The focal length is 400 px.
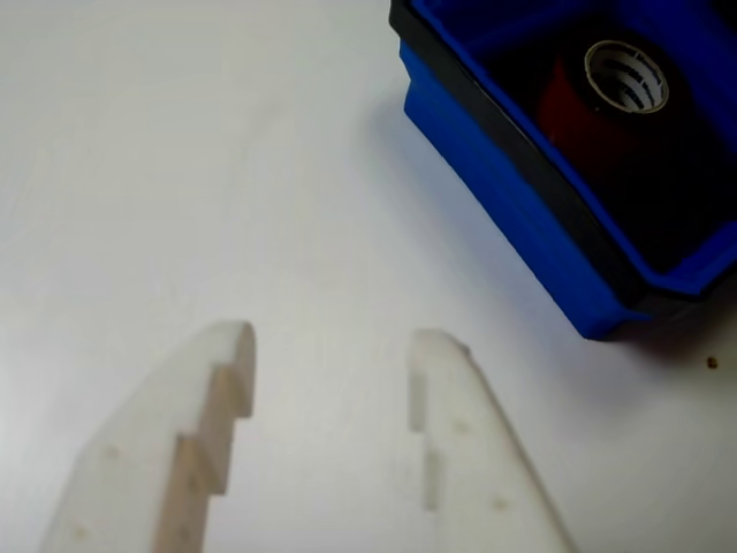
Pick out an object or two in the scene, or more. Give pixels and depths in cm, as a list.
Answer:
- shallow bright-blue plastic box (506, 196): 27.6 cm

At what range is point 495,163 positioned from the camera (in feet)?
0.87

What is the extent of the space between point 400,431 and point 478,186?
182mm

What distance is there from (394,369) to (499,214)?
0.14 metres

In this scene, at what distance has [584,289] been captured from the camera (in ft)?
0.84

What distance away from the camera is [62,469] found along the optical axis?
226mm

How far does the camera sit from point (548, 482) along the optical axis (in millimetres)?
245

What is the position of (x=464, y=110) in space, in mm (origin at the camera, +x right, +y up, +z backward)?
(63, 110, -257)

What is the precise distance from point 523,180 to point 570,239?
0.151 feet

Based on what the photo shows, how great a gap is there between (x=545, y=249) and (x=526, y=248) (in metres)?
0.02

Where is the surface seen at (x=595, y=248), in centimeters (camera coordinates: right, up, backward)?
(12.8, 1.9, -22.4)

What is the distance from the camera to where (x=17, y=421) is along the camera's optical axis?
0.23 m

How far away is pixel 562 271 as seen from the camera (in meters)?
0.26

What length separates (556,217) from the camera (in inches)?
9.30

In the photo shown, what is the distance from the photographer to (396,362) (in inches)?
10.32
